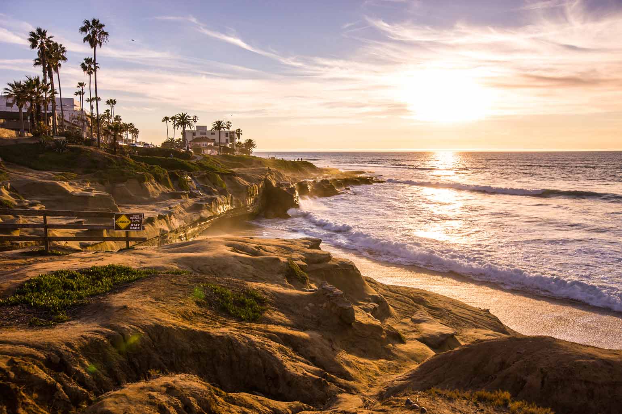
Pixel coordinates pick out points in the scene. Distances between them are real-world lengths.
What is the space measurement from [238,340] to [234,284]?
117 inches

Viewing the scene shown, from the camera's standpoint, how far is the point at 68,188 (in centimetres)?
2344

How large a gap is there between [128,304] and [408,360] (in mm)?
7095

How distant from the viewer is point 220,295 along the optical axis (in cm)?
938

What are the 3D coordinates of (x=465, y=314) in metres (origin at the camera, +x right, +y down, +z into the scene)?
(6.11, 4.25, 14.44)

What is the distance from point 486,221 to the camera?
35469mm

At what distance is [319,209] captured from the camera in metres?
47.1

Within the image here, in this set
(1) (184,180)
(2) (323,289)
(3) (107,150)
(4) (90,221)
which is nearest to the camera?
(2) (323,289)

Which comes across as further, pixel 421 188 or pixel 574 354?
pixel 421 188

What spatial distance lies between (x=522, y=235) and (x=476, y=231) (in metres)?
3.52

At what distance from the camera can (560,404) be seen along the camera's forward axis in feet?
19.5

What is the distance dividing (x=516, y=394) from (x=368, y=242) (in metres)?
21.8

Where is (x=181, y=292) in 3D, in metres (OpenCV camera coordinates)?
(-3.22, 2.11, 9.06)

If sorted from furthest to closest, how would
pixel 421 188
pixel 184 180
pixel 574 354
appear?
1. pixel 421 188
2. pixel 184 180
3. pixel 574 354

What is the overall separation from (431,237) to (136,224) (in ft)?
71.0

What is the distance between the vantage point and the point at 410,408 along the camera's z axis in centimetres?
629

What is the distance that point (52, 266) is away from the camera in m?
10.7

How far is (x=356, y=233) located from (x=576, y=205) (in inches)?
1263

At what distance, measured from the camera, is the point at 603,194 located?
53250 millimetres

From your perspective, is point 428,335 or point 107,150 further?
point 107,150

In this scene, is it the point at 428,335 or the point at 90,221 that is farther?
the point at 90,221

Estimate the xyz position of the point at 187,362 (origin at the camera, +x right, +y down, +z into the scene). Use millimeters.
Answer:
(-2308, 2907, 6809)

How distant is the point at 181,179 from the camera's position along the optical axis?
3522 centimetres
